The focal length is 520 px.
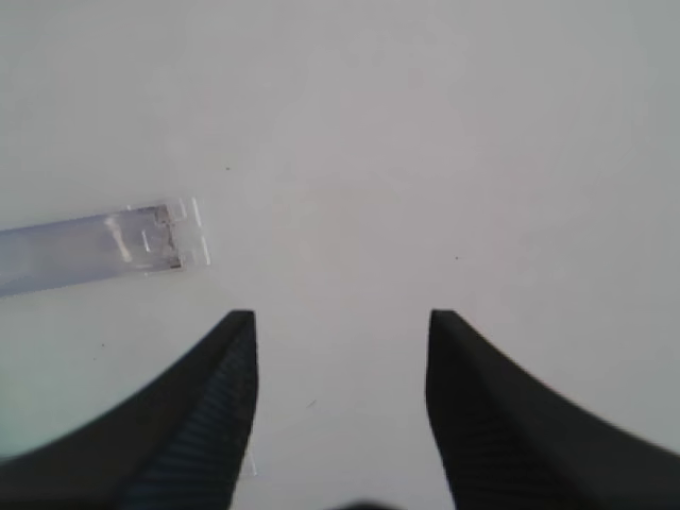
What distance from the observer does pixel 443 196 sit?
276 mm

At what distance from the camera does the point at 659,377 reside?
30.5 cm

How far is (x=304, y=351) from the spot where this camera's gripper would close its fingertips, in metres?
0.17

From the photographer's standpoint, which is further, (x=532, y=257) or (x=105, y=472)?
(x=532, y=257)

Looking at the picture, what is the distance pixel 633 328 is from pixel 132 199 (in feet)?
0.94

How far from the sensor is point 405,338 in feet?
0.96

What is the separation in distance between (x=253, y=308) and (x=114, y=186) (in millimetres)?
96

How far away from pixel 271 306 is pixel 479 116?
15.0 centimetres

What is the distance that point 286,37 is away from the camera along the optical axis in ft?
0.84

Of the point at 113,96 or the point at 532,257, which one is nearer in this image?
the point at 113,96

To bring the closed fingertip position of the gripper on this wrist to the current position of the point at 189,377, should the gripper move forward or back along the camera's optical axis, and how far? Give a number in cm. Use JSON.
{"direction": "back", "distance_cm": 3.6}

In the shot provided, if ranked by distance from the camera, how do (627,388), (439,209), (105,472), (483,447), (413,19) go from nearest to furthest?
(105,472) → (483,447) → (413,19) → (439,209) → (627,388)

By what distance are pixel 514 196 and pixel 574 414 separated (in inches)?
8.53

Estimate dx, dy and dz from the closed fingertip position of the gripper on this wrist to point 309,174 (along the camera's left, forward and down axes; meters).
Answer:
(0.017, 0.148, -0.059)

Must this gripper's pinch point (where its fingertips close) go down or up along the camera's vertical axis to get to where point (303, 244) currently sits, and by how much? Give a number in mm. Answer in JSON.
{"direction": "up", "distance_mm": 22}

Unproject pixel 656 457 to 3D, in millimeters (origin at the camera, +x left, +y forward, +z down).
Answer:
(-38, 63, 26)

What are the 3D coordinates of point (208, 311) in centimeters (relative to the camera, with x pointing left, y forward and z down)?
(7.3, 28.3, 4.0)

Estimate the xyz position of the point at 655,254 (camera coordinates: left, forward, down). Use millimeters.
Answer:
(-173, 290, 9)

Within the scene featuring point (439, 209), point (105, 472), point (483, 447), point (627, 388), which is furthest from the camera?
point (627, 388)

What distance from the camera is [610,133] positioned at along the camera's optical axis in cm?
27.5

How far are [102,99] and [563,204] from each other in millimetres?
244

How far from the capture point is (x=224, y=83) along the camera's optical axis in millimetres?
259

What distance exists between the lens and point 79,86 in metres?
0.26

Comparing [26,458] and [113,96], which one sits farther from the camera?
[113,96]

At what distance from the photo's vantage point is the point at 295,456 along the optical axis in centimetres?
30.4

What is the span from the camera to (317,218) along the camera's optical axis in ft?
0.90

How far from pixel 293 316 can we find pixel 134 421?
0.700ft
